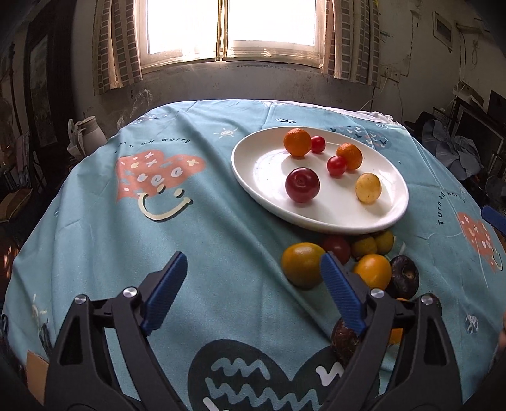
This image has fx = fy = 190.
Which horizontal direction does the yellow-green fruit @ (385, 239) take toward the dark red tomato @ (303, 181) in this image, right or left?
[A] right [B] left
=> B
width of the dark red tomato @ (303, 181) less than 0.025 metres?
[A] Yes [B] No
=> B
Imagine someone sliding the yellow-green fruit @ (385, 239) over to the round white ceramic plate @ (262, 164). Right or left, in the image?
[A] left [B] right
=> A
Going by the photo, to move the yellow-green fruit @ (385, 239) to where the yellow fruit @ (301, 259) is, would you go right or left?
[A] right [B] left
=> B
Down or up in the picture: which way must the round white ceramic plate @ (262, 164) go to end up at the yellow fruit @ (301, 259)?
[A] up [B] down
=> B
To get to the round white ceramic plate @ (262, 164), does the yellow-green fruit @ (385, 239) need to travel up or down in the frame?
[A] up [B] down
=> A
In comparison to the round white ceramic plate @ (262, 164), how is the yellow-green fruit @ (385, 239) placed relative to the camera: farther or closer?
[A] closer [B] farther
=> A
